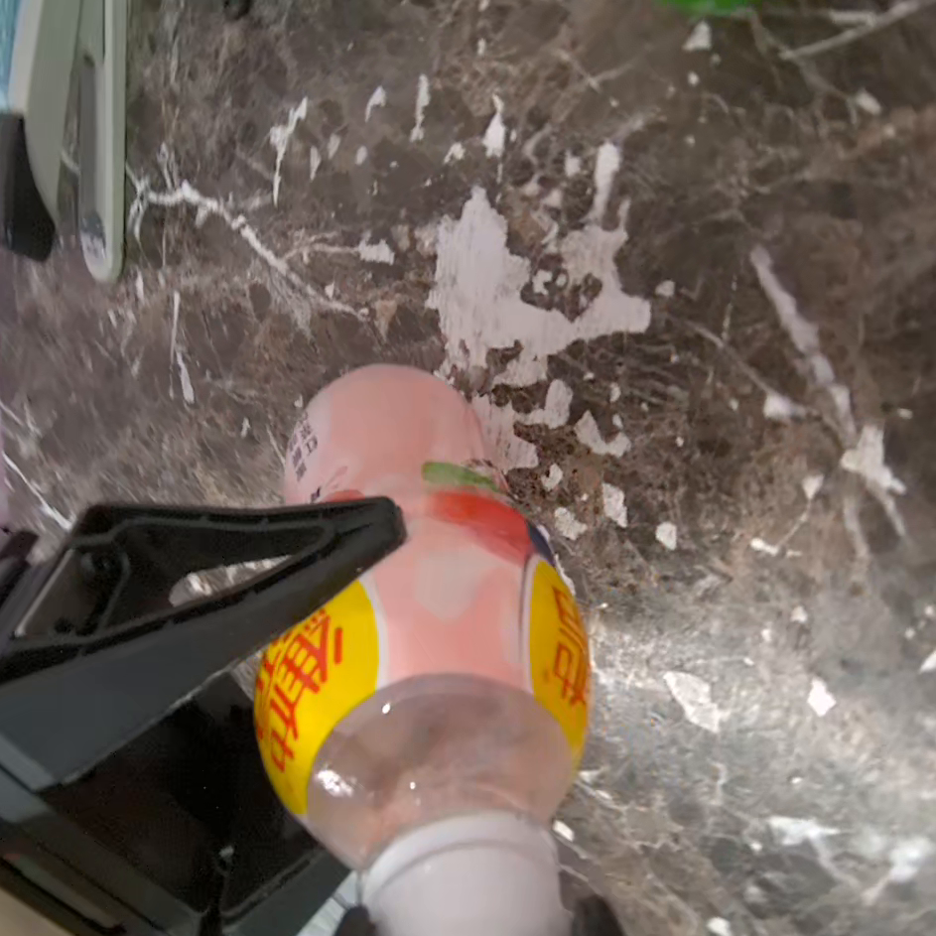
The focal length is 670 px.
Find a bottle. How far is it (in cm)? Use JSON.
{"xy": [420, 711], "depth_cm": 11.1}
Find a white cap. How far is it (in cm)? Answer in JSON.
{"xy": [460, 888], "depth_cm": 9.3}
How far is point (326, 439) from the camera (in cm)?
17.7
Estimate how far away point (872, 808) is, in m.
0.201
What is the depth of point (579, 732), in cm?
12.8
